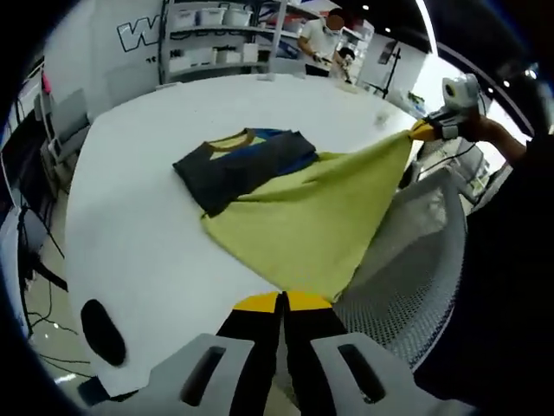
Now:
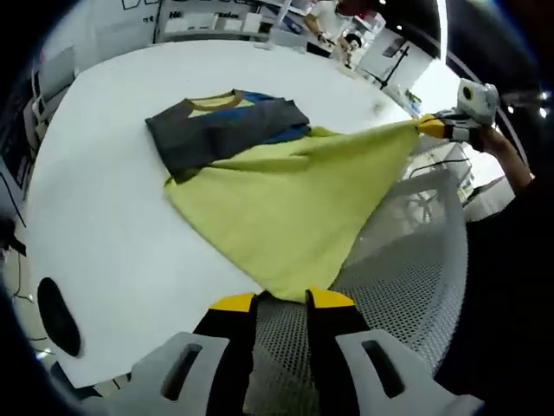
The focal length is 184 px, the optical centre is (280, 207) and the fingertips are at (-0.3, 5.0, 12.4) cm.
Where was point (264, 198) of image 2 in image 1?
[285, 223]
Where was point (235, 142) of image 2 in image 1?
[254, 178]
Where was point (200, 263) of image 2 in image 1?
[237, 282]
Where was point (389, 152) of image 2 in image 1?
[386, 166]
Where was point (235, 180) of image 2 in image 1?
[259, 210]
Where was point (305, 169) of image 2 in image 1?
[316, 192]
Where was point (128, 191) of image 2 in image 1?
[168, 226]
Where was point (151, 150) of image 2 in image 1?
[183, 191]
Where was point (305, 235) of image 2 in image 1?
[323, 249]
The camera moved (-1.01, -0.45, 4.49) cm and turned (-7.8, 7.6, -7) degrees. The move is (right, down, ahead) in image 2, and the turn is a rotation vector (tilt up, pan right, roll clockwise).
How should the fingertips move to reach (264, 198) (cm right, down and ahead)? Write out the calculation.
In image 1: (285, 223)
Lens distortion: small
With the camera's turn undone = (285, 223) rotated by (7.8, -7.6, 7) degrees = (260, 197)
Shift in x = 260 - 264 = -4 px, too small to triangulate
Depth by eye ≈ 24.6 cm
Right of the camera = (x - centre x) × depth / focal length = (264 - 280) × 24.6 / 184 = -2.1 cm
Down from the camera = (y - centre y) × depth / focal length = (198 - 207) × 24.6 / 184 = -1.2 cm
From the fingertips = (right, down, depth) - fingertips = (-2.1, -1.2, 24.6) - (-0.3, 5.0, 12.4) = (-1.8, -6.2, 12.2) cm
Would the fingertips close on that exact spot? no
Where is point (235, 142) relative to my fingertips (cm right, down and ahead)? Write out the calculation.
In image 1: (254, 178)
Lens distortion: small
With the camera's turn undone = (254, 178) rotated by (7.8, -7.6, 7) degrees = (233, 146)
Shift in y = 146 - 142 = 4 px, too small to triangulate
Depth by eye ≈ 26.6 cm
Right of the camera ≈ -7.0 cm
Down from the camera ≈ -9.9 cm
From the fingertips = (right, down, depth) - fingertips = (-7.0, -9.9, 26.6) - (-0.3, 5.0, 12.4) = (-6.7, -14.9, 14.2) cm
Would the fingertips close on that exact spot? no
